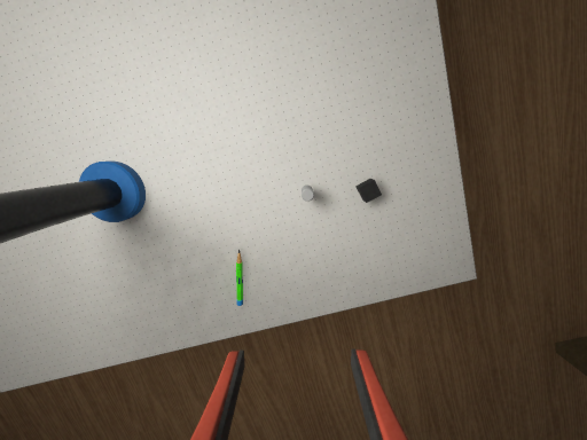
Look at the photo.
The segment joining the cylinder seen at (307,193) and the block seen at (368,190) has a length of 8.8 centimeters.
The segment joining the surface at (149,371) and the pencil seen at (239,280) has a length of 138.5 centimeters.
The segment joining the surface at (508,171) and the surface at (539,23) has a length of 54.5 centimeters.
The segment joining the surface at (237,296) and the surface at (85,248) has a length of 25.7 centimeters.
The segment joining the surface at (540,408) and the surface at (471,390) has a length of 38.4 centimeters.
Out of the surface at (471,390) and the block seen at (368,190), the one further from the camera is the surface at (471,390).
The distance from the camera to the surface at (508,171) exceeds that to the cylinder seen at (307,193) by 78.5 centimeters.
